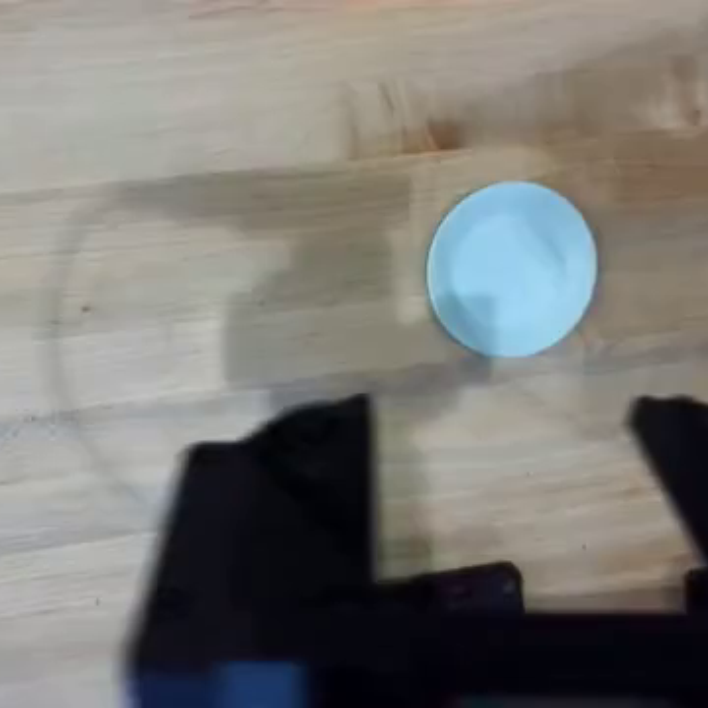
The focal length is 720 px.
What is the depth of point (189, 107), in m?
0.442
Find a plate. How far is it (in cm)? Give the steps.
Location: (512, 270)
Opposite edges: (511, 181), (511, 356)
Size in pixels = 356 − 181 = 175 px
True size ≈ 11.5 cm
Distance from the camera = focal length × true size / size in pixels = 720 × 11.5 / 175 = 47.3 cm
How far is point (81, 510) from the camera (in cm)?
47.5
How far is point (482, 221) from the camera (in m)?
0.467
